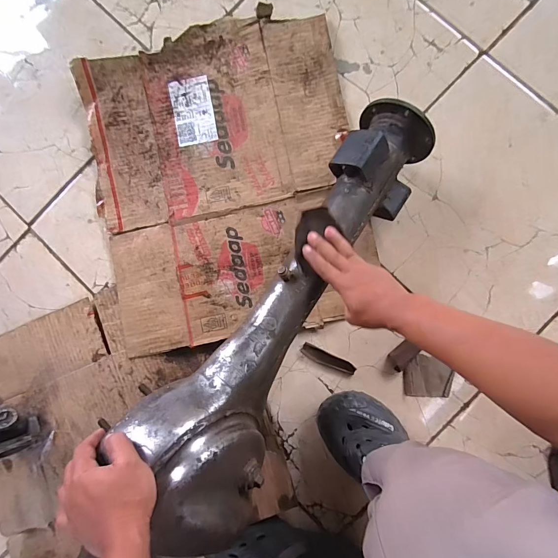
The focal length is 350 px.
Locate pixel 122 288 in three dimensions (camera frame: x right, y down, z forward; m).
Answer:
(-0.292, 0.020, 0.645)

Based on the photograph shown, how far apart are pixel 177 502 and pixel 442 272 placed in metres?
0.54

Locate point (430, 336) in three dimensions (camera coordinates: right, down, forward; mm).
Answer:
(167, 66, 387)

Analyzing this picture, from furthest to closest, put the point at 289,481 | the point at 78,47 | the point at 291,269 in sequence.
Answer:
the point at 78,47
the point at 289,481
the point at 291,269

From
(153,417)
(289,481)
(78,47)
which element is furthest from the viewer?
(78,47)

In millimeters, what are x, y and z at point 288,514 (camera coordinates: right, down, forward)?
(17, 421, 592)

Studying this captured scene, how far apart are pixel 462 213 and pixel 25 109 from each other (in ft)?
2.83

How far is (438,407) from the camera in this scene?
0.60 meters

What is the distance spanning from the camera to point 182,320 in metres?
0.62

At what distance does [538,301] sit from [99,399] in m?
0.80

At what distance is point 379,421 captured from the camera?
0.56 meters

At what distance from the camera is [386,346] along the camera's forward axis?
609 mm

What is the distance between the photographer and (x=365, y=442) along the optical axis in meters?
0.53

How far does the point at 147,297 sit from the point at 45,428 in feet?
1.02

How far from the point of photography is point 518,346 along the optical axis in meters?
0.31

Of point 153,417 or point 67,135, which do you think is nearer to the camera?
point 153,417

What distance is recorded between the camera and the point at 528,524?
0.495 ft

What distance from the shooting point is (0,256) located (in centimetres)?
68.3

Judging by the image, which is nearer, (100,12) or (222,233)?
(222,233)

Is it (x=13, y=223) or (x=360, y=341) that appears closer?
(x=360, y=341)

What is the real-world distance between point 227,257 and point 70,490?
41.3cm

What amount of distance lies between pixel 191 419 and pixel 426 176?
561mm

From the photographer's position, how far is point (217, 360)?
1.535 ft
